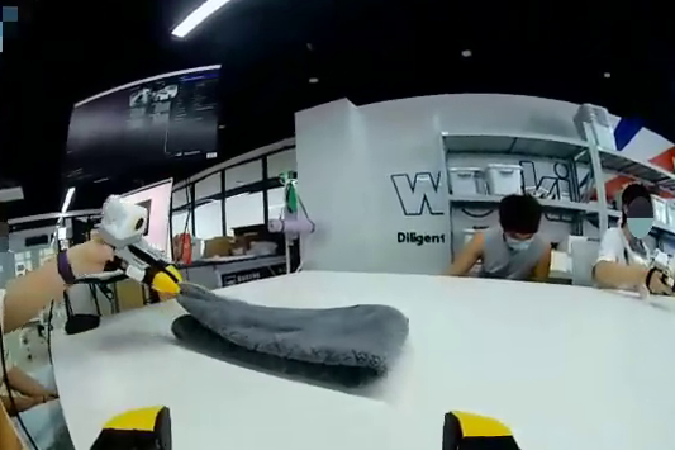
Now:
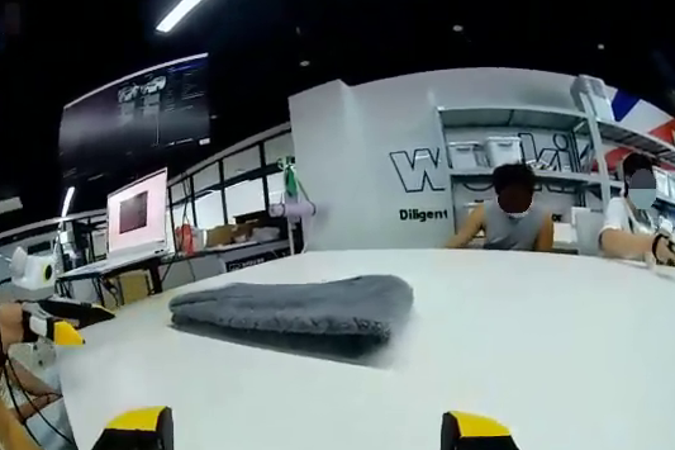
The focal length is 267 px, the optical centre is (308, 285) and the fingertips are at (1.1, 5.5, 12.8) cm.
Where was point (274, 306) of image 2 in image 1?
[273, 329]
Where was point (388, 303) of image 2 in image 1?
[384, 334]
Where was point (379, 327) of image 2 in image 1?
[376, 361]
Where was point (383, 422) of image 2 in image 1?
out of view
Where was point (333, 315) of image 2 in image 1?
[332, 346]
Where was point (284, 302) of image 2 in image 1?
[283, 326]
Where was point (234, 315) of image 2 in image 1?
[233, 334]
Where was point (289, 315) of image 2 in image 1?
[288, 341]
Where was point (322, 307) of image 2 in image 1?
[320, 335]
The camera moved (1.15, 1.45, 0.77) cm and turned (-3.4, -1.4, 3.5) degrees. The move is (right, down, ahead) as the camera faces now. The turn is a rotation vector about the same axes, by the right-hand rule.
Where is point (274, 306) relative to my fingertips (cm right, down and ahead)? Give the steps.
Same point in image 1: (273, 329)
Lens distortion: small
With the camera's turn undone = (273, 329) rotated by (3.4, 1.4, -3.5) degrees = (282, 315)
Shift in y = 315 − 306 = 9 px, too small to triangulate
Estimated depth ≈ 36.5 cm
Right of the camera = (x − centre x) × depth / focal length = (274 − 308) × 36.5 / 267 = -4.6 cm
Down from the camera = (y − centre y) × depth / focal length = (306 − 285) × 36.5 / 267 = 2.9 cm
Offset = (right, down, depth) − fingertips = (-4.6, 2.9, 36.5) − (1.1, 5.5, 12.8) = (-5.7, -2.6, 23.7) cm
If I closed now, would that point be between the fingertips? no
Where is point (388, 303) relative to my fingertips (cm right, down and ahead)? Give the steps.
Same point in image 1: (384, 334)
Lens distortion: too large to triangulate
Estimated depth ≈ 31.2 cm
Right of the camera ≈ 9.6 cm
Down from the camera ≈ 2.1 cm
Offset = (right, down, depth) − fingertips = (9.6, 2.1, 31.2) − (1.1, 5.5, 12.8) = (8.5, -3.4, 18.4) cm
If I closed now, would that point be between the fingertips? no
